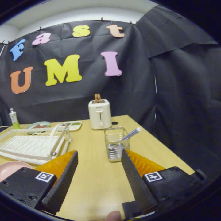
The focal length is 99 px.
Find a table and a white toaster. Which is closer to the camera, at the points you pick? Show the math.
Table: pixel (97, 184), depth ≈ 19.3 cm
White toaster: pixel (100, 114), depth ≈ 53.0 cm
Depths: 19.3 < 53.0
Answer: table
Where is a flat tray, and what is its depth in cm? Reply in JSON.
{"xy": [73, 125], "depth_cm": 63.8}
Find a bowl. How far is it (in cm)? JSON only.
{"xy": [38, 125], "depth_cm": 64.9}
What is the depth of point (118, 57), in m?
0.788
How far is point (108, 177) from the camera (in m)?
0.216
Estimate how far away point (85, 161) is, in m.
0.300
